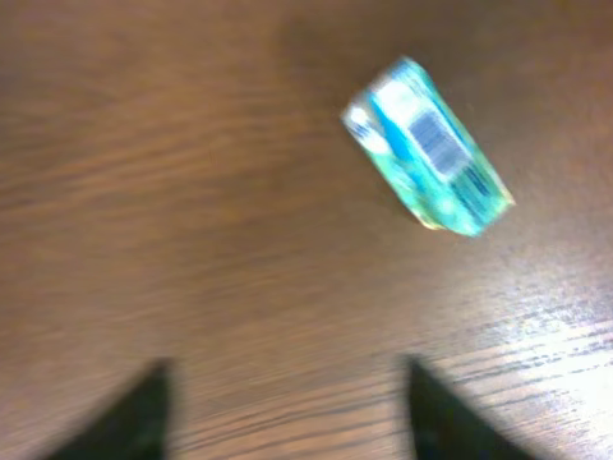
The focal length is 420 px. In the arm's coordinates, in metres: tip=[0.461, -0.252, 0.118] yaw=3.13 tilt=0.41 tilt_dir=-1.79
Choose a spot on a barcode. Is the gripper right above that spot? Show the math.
Barcode: pixel (447, 155)
Going straight down, the gripper lands at: (267, 282)
Error right in the image ≈ 0.071 m
Error up in the image ≈ 0.061 m
Image right, in the arm's axes = (cos(yaw), sin(yaw)) = (cos(3.13), sin(3.13)) = (-1.000, 0.012)
Image up, in the arm's axes = (-sin(yaw), cos(yaw)) = (-0.012, -1.000)
Move = error right · image right + error up · image up = 0.071 · (-1.000, 0.012) + 0.061 · (-0.012, -1.000) = (-0.072, -0.060) m
New position = tip + move = (0.461, -0.252) + (-0.072, -0.060) = (0.389, -0.312) m
Length of the move = √((-0.072)² + (-0.060)²) = 0.094 m
Lined up (within 0.02 m)? 0.094 ≥ 0.02, so no
